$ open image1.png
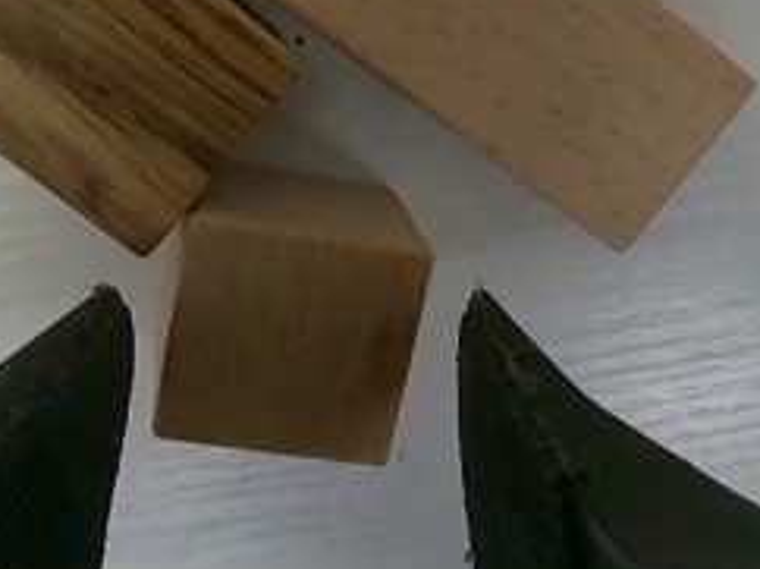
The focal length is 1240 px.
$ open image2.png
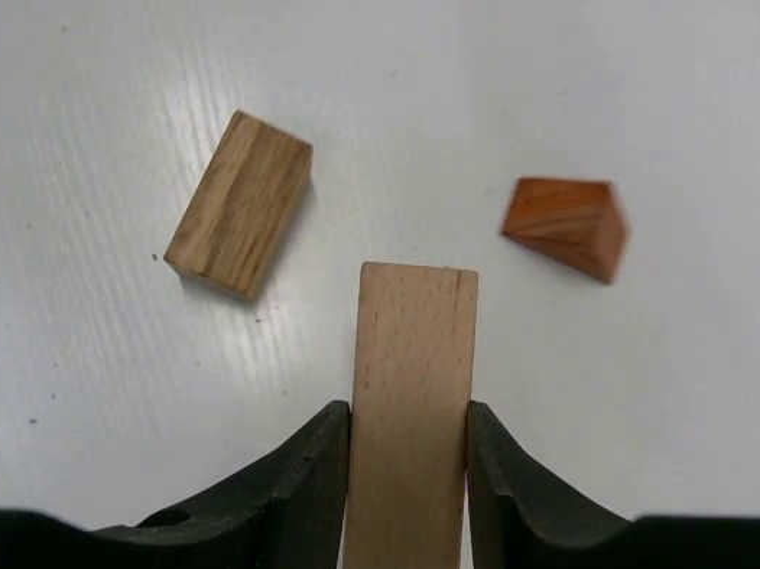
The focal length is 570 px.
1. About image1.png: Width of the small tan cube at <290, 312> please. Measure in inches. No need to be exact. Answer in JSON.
{"value_in": 1}
